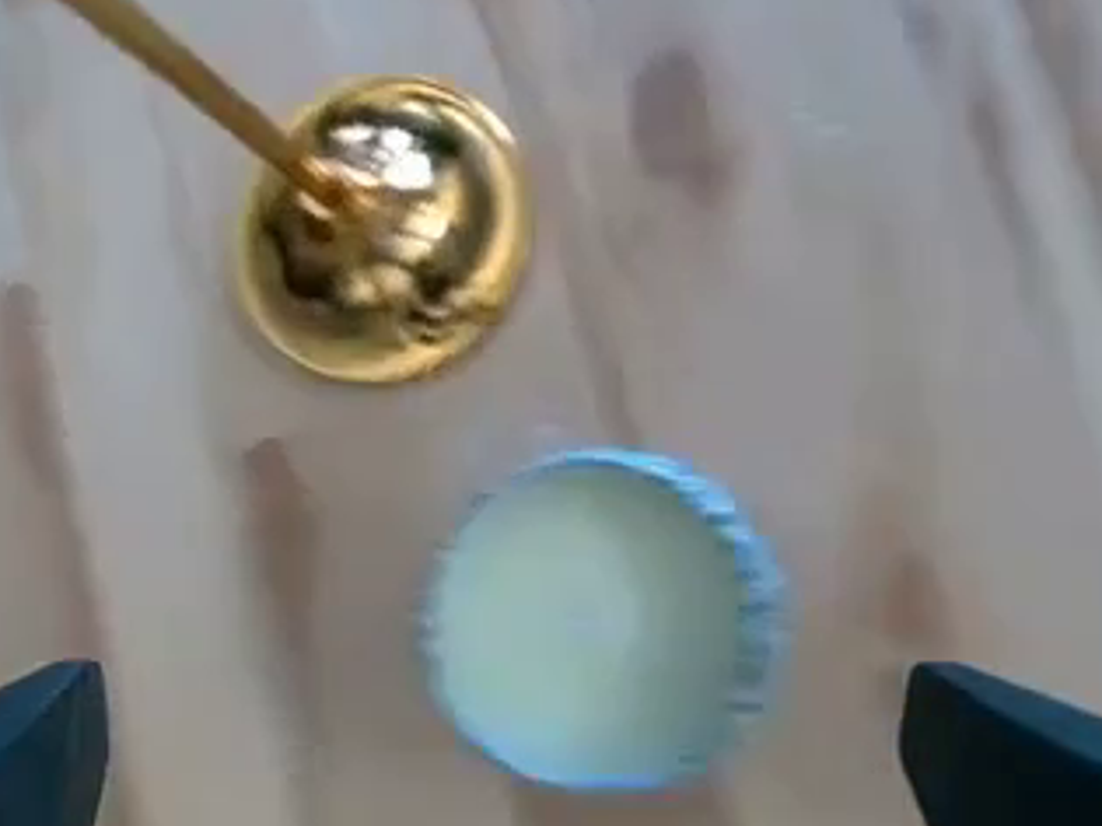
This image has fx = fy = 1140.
Q: the round blue-patterned candle near (603, 610) how wide
A: 6.3 cm
Q: Please tell me the depth of the round blue-patterned candle near (603, 610) as seen from the camera.
A: 20.2 cm
